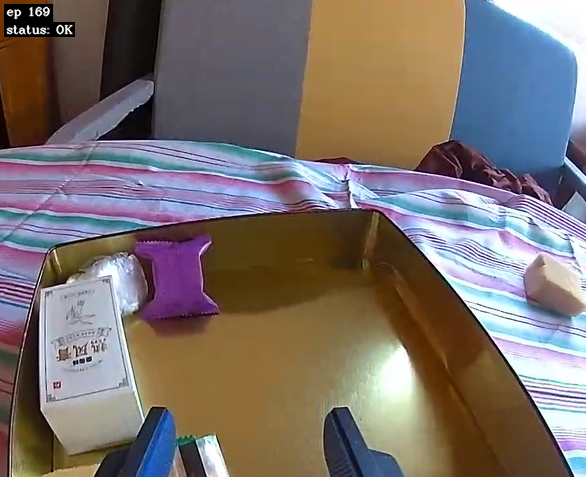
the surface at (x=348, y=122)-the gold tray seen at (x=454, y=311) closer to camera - the gold tray seen at (x=454, y=311)
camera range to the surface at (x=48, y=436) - 17.7 cm
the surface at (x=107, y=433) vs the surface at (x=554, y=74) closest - the surface at (x=107, y=433)
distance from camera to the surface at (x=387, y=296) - 33.0 cm
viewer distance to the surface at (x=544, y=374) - 28.7 cm
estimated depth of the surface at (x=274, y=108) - 95.4 cm
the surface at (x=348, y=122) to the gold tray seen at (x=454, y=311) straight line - 76.6 cm
